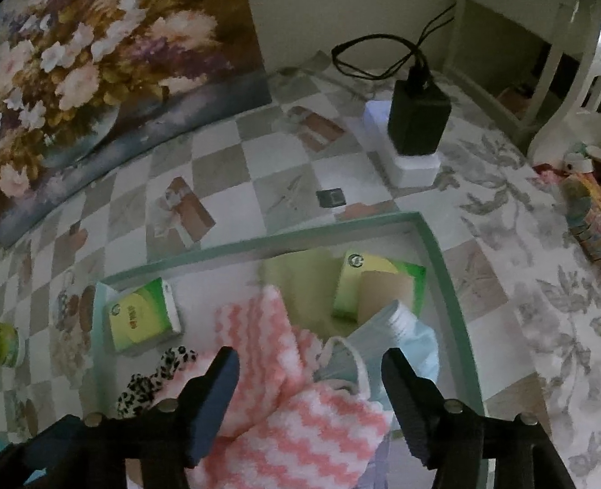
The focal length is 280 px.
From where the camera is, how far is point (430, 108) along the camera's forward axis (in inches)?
7.42

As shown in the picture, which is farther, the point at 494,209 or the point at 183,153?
the point at 183,153

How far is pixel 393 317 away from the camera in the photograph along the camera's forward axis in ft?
0.454

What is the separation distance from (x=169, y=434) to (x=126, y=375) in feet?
0.620

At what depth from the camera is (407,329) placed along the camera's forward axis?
0.138 metres

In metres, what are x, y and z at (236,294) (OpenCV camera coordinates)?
(-0.051, 0.039, 0.215)

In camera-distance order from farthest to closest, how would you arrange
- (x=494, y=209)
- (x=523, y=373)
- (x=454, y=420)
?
(x=494, y=209) → (x=523, y=373) → (x=454, y=420)

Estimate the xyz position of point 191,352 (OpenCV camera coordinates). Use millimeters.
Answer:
(-76, 73, 169)

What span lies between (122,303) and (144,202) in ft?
0.439

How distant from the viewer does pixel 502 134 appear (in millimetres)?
298

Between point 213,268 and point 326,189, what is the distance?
0.128 m

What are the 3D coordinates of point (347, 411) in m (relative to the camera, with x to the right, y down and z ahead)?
(0.025, 0.090, 0.128)

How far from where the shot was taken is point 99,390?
165 mm

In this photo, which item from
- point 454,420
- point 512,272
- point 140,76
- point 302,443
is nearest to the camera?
point 454,420

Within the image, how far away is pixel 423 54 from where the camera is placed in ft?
0.516

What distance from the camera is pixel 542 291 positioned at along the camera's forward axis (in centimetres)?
19.2

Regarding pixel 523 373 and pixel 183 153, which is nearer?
pixel 523 373

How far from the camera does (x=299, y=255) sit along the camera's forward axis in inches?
8.71

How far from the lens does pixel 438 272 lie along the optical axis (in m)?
0.193

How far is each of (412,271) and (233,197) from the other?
18.0cm

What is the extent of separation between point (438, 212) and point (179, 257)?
23.9 cm

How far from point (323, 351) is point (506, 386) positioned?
0.538ft

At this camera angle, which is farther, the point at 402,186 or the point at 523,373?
the point at 402,186
